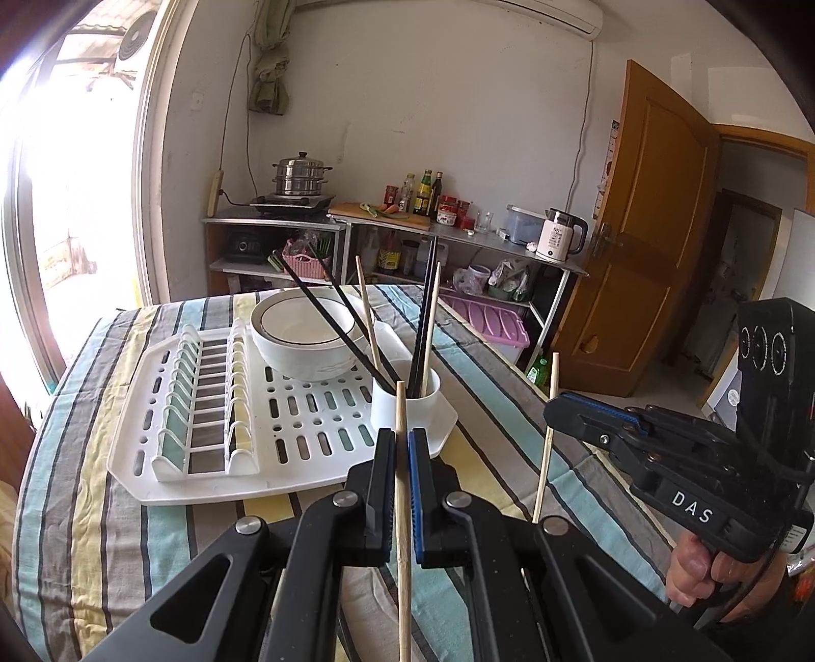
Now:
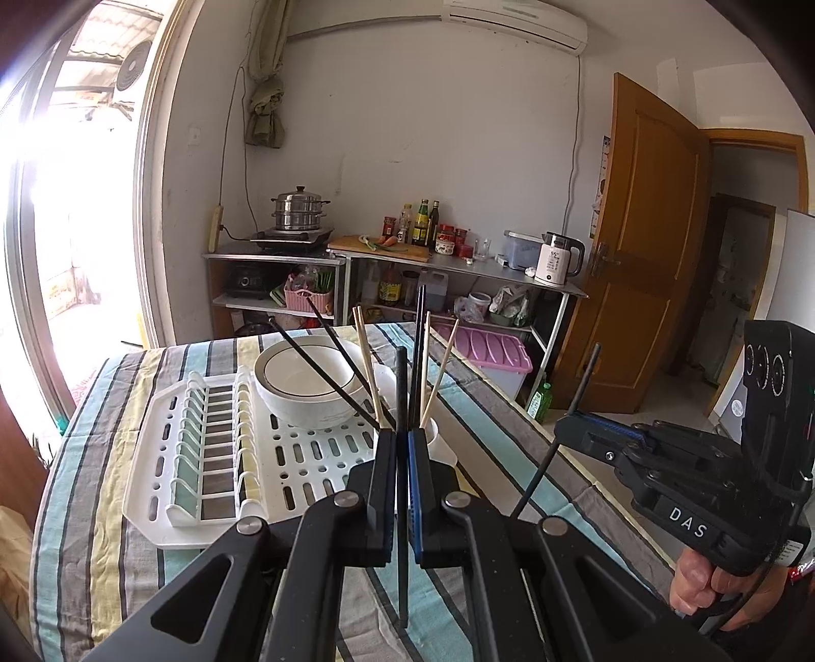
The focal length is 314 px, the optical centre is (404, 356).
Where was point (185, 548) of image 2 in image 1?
[170, 504]
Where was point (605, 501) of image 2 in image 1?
[606, 471]
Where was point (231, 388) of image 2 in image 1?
[225, 341]
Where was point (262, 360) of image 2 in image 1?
[259, 309]
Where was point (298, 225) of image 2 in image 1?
[299, 190]
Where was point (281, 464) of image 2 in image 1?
[275, 416]
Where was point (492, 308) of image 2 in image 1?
[491, 281]
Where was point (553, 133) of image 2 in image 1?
[561, 113]
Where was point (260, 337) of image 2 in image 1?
[257, 294]
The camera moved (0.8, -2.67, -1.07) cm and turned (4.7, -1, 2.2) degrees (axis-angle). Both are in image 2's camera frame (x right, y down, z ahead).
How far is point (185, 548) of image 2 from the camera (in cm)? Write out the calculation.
Same point in image 1: (170, 504)
Lens distortion: too large to triangulate
Depth by eye ≈ 20.0 cm
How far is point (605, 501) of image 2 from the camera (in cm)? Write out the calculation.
Same point in image 1: (606, 471)
Lens distortion: too large to triangulate
Depth by eye ≈ 32.5 cm
